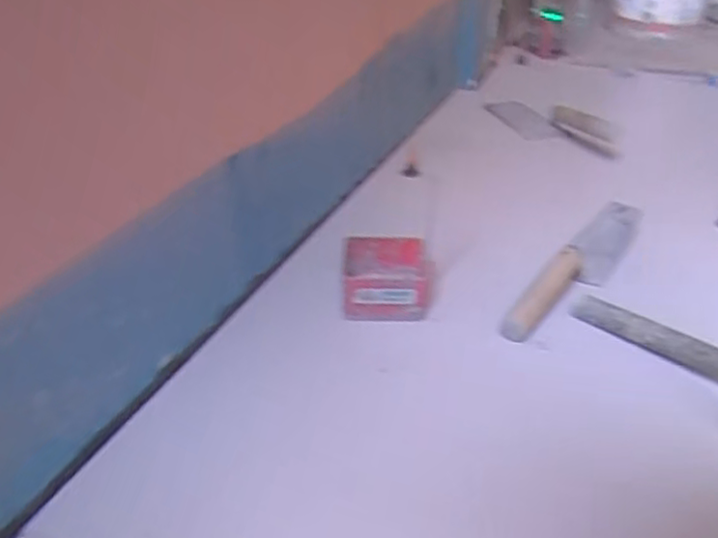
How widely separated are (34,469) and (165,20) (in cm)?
104.4

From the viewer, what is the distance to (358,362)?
727 millimetres

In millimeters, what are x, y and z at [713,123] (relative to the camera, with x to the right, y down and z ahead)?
(695, -286, 1305)

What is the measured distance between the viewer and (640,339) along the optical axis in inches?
28.30

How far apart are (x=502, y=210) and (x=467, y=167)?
9.8cm

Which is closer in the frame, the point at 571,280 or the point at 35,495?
the point at 35,495

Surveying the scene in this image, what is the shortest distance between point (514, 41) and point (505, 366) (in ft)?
3.947

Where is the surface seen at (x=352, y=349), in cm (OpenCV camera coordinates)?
(-0.7, 8.7, 73.5)

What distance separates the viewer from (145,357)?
25.55 inches

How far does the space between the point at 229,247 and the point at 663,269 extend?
22.70 inches

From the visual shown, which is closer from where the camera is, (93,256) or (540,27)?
(93,256)

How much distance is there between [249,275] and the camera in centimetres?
82.4

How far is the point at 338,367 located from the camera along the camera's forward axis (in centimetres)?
72.5

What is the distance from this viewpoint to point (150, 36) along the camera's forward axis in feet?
4.613

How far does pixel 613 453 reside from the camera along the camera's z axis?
69.6 centimetres

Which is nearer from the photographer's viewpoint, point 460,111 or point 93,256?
point 93,256

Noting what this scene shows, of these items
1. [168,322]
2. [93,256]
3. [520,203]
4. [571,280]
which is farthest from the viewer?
[520,203]

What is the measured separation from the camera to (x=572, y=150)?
4.035ft

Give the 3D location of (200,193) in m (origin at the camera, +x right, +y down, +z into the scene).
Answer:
(-0.154, -0.073, 0.661)

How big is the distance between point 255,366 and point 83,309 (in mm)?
227

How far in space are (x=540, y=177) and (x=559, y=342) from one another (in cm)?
54.0

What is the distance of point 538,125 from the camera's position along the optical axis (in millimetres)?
1304

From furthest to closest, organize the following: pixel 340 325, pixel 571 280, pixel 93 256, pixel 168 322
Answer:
pixel 571 280 → pixel 340 325 → pixel 168 322 → pixel 93 256
